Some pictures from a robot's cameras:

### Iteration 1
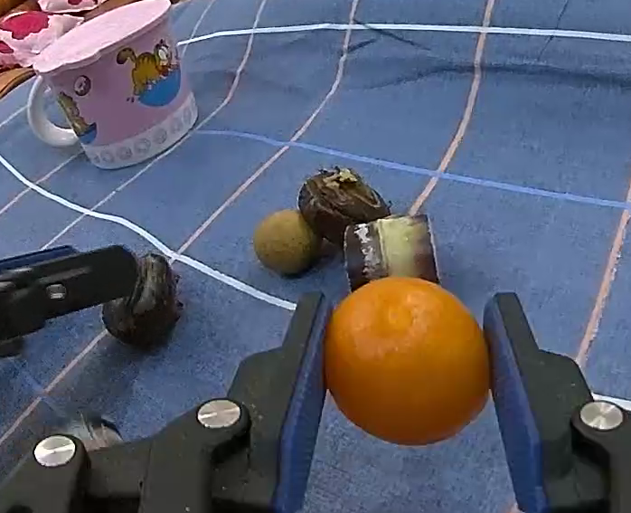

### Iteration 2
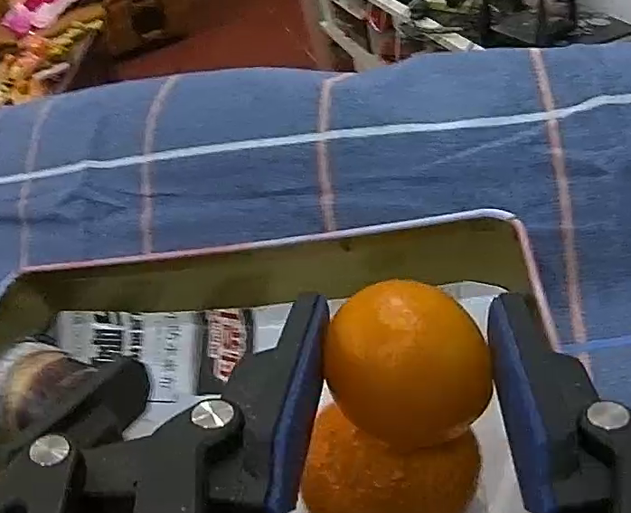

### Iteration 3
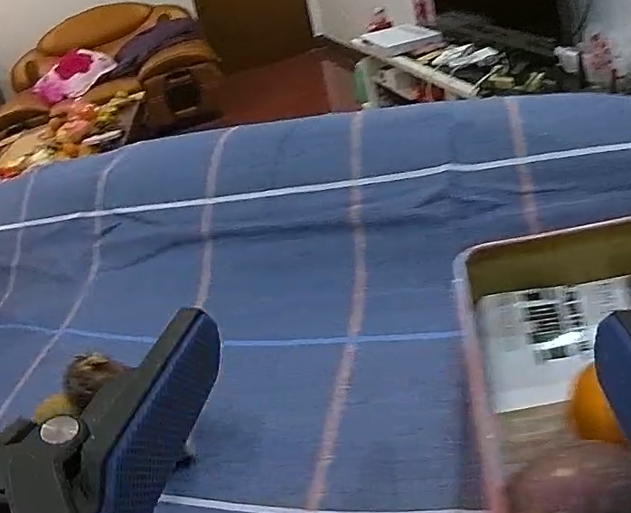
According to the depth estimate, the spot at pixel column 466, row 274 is 21.0 cm from the camera.
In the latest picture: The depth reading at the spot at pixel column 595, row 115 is 26.2 cm.
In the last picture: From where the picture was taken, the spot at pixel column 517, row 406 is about 20.0 cm away.
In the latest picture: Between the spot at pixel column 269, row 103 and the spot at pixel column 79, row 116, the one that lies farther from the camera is the spot at pixel column 269, row 103.
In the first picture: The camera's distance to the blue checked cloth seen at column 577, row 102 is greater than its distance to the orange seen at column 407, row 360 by 13.4 cm.
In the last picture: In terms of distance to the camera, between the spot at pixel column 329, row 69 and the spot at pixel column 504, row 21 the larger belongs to the spot at pixel column 329, row 69.
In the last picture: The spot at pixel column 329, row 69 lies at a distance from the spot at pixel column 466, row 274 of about 383.4 cm.
